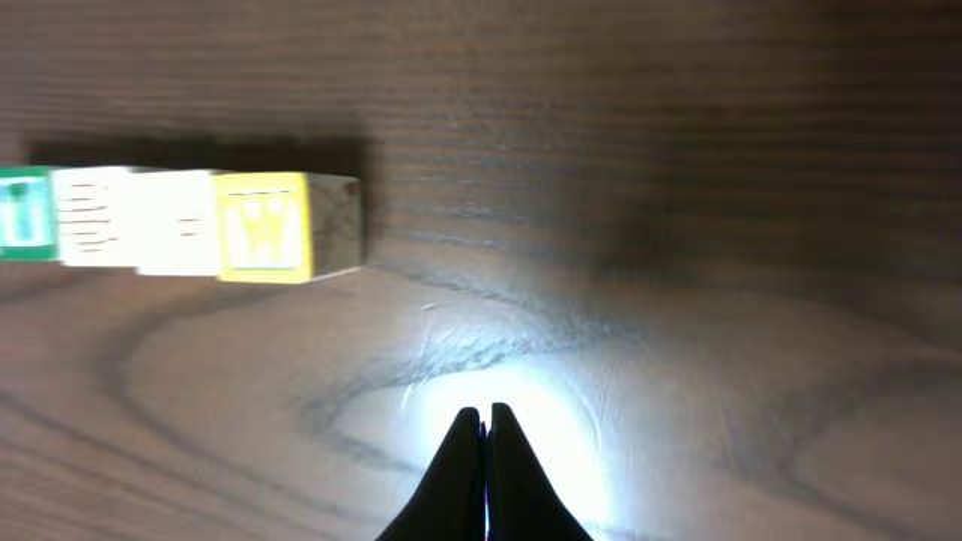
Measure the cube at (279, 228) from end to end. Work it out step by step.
True span ≈ 3.9 cm
Endpoints: (220, 228), (359, 228)
Span in the image = 359 − 220 = 139 px
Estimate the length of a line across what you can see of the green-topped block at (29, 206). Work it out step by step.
True span ≈ 2.9 cm
Endpoints: (29, 167), (29, 260)
Span in the image = 260 − 167 = 93 px
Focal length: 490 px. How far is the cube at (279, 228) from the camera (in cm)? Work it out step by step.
Depth = focal length × true span ÷ span in the image = 490 × 3.9 ÷ 139 = 13.7 cm
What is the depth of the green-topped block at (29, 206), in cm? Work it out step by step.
Depth = focal length × true span ÷ span in the image = 490 × 2.9 ÷ 93 = 15.3 cm
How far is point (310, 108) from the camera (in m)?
0.155
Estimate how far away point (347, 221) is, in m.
0.148
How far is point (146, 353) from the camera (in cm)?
18.7
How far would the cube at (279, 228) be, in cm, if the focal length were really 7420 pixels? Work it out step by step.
Depth = focal length × true span ÷ span in the image = 7420 × 3.9 ÷ 139 = 208.2 cm
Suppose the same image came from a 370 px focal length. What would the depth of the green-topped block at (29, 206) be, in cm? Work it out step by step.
Depth = focal length × true span ÷ span in the image = 370 × 2.9 ÷ 93 = 11.5 cm
